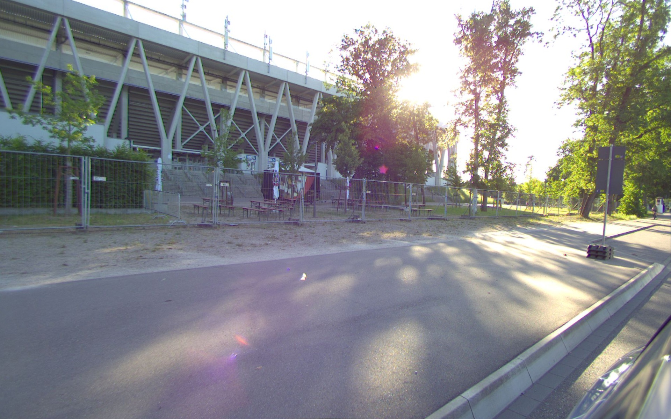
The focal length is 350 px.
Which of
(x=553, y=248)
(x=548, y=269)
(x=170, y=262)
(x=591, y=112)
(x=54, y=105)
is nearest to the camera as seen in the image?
(x=170, y=262)

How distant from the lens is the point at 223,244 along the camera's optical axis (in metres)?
8.34

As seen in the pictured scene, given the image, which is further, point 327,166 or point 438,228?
point 327,166

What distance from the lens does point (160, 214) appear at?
13.4 metres

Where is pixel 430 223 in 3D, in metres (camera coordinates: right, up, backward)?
(4.72, -0.84, -16.52)

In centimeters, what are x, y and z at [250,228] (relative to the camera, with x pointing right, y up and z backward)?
(-263, -74, -1138)

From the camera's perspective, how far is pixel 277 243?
892cm

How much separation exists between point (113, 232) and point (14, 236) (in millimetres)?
1989

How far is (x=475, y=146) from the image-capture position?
103 feet

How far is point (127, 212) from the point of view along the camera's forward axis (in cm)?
1476

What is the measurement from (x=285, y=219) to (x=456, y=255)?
9057 mm

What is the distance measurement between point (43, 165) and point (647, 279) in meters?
18.8

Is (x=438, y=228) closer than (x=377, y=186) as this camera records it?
Yes

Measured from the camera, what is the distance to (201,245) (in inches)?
315

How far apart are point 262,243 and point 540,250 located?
785 centimetres

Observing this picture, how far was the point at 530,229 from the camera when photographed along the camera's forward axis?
16806 mm

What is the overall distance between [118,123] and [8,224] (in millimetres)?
58938

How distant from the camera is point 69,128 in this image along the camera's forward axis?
476 inches

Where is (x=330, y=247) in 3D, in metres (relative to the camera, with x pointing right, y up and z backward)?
(-0.01, -1.03, -8.79)

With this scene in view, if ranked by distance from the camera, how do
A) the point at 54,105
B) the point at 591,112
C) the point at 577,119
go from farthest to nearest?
the point at 577,119, the point at 591,112, the point at 54,105

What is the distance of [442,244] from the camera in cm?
1010

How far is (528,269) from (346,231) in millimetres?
6188

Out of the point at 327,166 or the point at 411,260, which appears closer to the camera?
the point at 411,260
